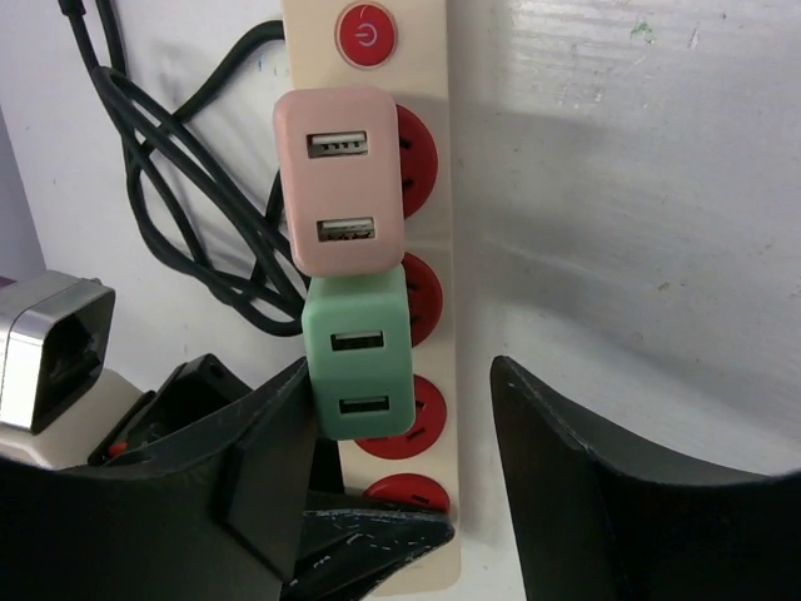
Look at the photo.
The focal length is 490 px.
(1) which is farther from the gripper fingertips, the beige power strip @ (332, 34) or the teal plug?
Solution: beige power strip
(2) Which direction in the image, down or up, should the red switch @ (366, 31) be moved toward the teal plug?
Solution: down
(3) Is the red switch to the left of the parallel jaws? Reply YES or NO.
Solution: YES
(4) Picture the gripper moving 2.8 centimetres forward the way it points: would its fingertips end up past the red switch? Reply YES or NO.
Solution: NO
